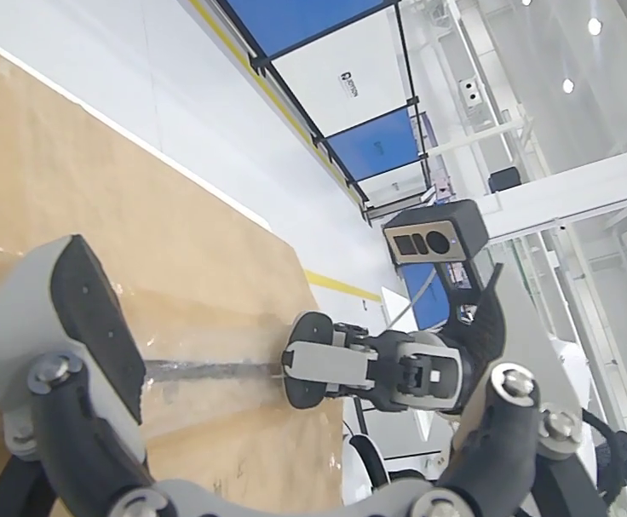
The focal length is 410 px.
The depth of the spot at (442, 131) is 328.2 inches.
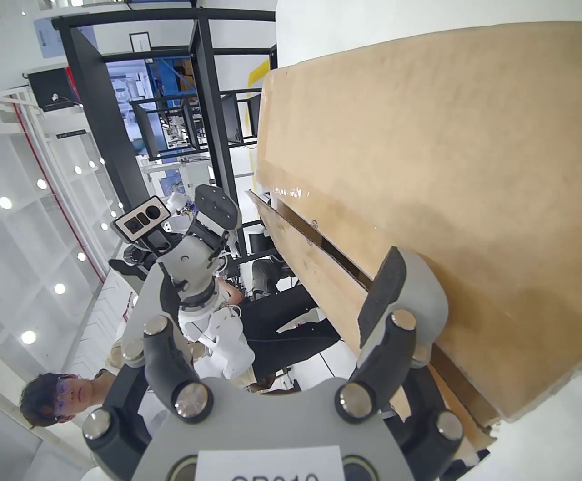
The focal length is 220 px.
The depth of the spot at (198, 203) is 9.3 inches.
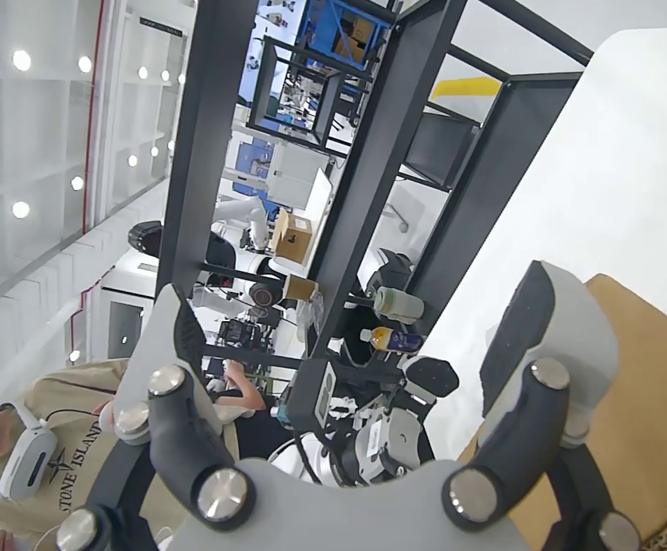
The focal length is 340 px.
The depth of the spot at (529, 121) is 28.3 inches.
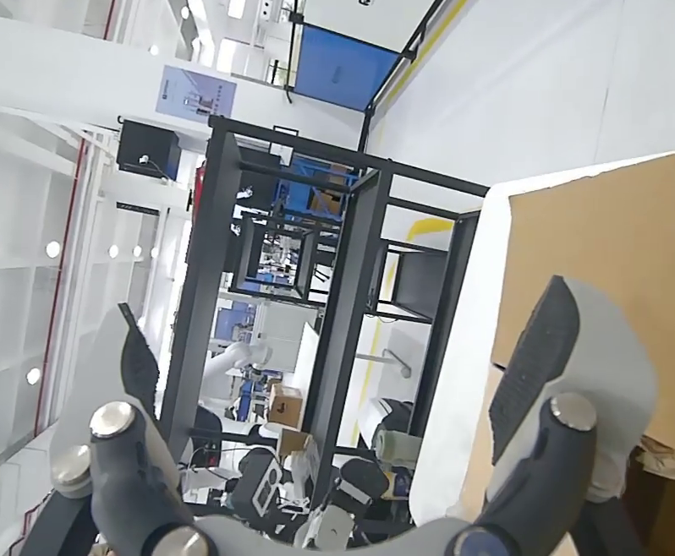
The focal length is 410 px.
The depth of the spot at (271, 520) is 18.6 inches.
